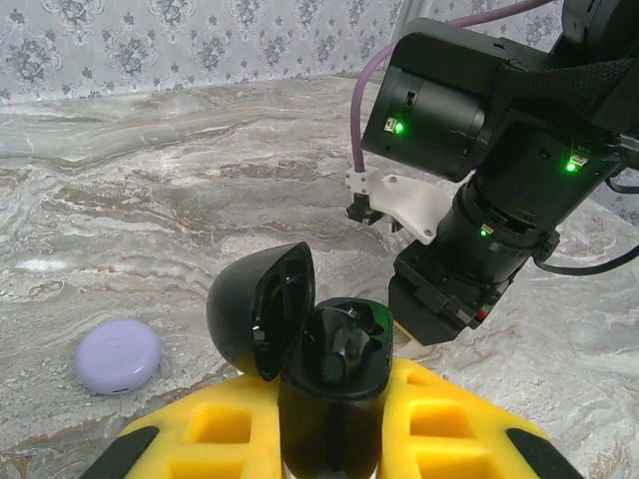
nearer item, the black charging case near <323, 424> vs the purple case near <118, 357> = black charging case
camera depth of point <162, 47> (millimeters) = 534
distance from the black charging case near <323, 424> to point <162, 47> (millimeters) = 598
3D distance between point <321, 417> and the purple case near <118, 357> (millimeters) = 222
